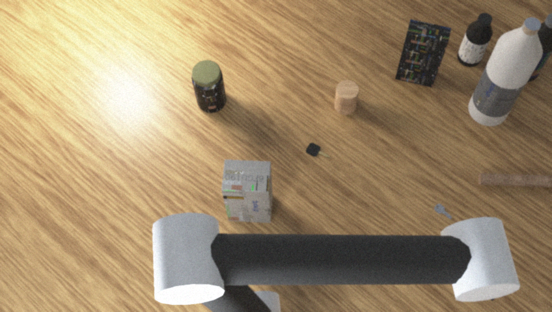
Need depth of the jar located at column 208, row 86 from the camera. Answer in cm.
143 cm
So how far away from us is the spot at column 343, row 275 in this picture? Answer in cm.
85 cm
Is distance camera to the bottle located at column 475, row 41 smaller than 320 cm?
Yes
How far does the camera sit from the box located at column 422, row 52? Answer in cm.
144 cm
As seen in the photo, which lies farther from the camera: the spot at column 93, row 240 or the spot at column 64, row 24?
The spot at column 64, row 24
Find the depth of the spot at column 353, row 288. Answer in cm.
134 cm
